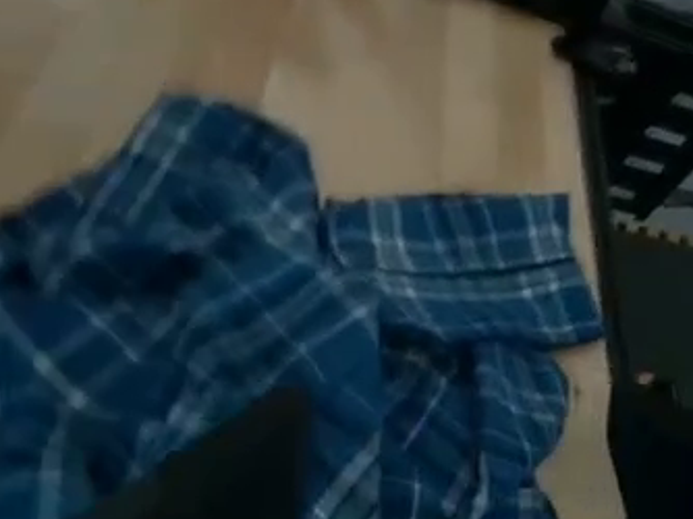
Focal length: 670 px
The plaid at (428, 312) is how far from the camera? In cm, please. No need to be exact. Tell me briefly.
From the viewpoint of this photo, the plaid at (428, 312) is 36 centimetres away.
Gripper aimed at the plaid at (428, 312), within 3.1 centimetres? (Y/N)
N.
